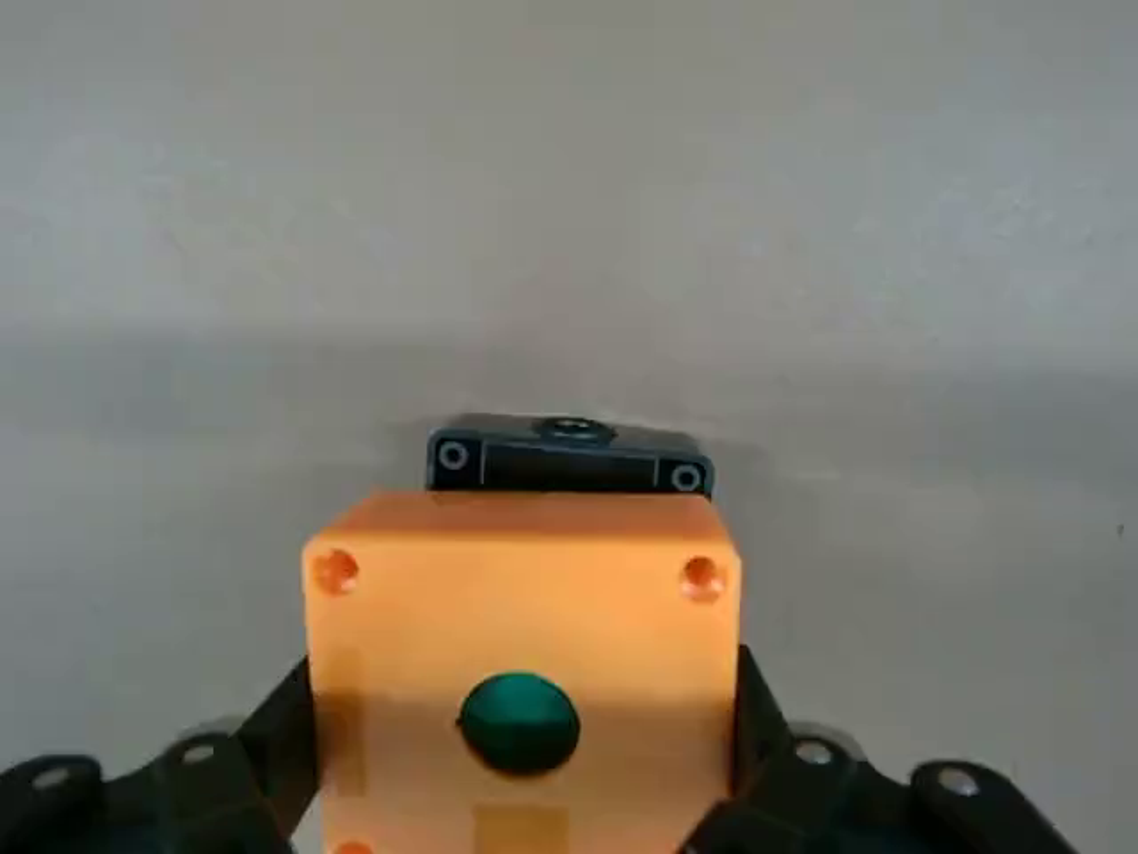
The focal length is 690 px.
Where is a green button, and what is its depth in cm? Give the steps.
Pixel: (516, 723)
Edge pixels: (480, 683), (560, 764)
Span in pixels = sqrt((560 - 480)^2 + (764 - 683)^2) = 114 px
Actual span ≈ 2.0 cm
Distance = focal length * actual span / span in pixels = 690 * 2.0 / 114 = 12.1 cm
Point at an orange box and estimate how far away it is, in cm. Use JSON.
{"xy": [520, 623], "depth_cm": 11.9}
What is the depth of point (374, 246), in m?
0.189
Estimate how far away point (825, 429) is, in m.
0.194
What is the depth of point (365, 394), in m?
0.196
